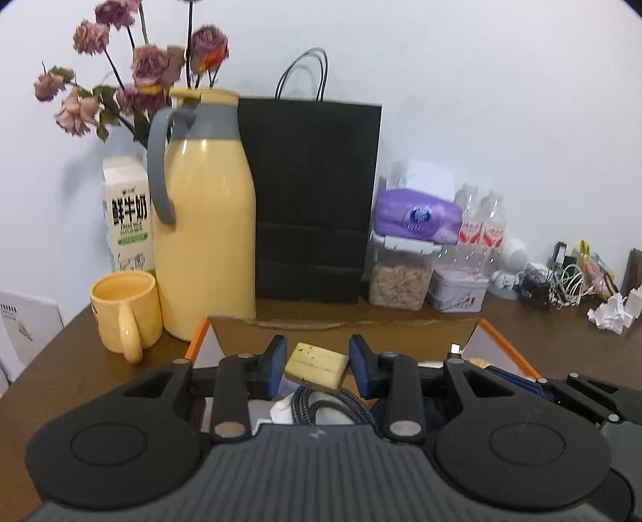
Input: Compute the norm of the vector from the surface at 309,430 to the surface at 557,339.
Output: I'd say 57.8 cm.
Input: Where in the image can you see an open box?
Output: 506,350
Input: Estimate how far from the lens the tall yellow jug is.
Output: 30.9 cm, roughly.
